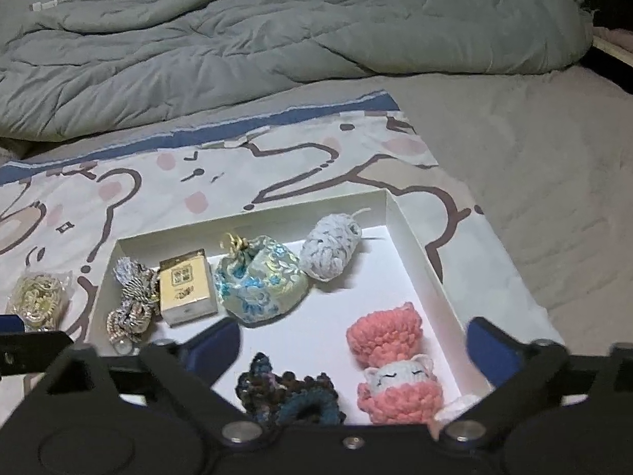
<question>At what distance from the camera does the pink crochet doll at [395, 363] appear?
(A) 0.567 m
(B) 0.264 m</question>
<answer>B</answer>
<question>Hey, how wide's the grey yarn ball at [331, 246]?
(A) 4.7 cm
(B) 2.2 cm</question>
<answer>A</answer>
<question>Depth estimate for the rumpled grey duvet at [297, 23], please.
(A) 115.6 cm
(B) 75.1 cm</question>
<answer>B</answer>
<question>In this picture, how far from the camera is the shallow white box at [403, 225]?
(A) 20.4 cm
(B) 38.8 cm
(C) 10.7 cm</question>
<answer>B</answer>
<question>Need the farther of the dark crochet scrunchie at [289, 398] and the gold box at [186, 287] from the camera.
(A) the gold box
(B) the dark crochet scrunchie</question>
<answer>A</answer>
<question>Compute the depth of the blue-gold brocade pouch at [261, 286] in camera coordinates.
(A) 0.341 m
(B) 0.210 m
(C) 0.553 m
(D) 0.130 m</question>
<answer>A</answer>
